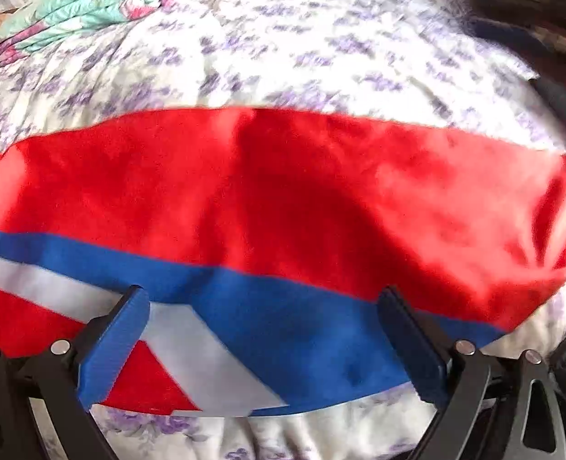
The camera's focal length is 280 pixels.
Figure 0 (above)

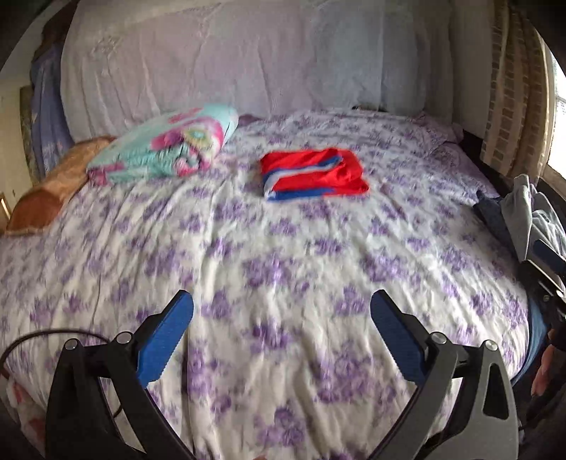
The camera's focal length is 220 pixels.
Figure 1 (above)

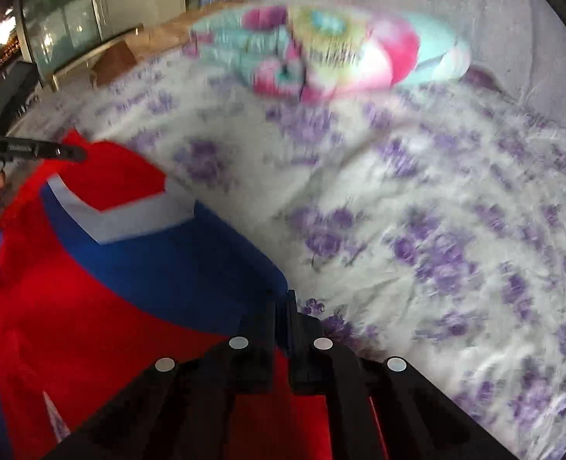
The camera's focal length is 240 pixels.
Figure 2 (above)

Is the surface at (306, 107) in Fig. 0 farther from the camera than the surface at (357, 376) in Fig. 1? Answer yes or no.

Yes.

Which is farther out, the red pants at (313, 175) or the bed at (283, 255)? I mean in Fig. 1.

The red pants.

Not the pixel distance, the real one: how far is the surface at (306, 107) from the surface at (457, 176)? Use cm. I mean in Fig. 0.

Approximately 12.7 cm.

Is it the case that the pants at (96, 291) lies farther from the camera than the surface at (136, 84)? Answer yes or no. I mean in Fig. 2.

No.

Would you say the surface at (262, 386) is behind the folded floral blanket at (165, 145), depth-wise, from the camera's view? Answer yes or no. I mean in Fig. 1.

No.

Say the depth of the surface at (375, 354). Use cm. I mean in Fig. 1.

Approximately 18.1 cm.

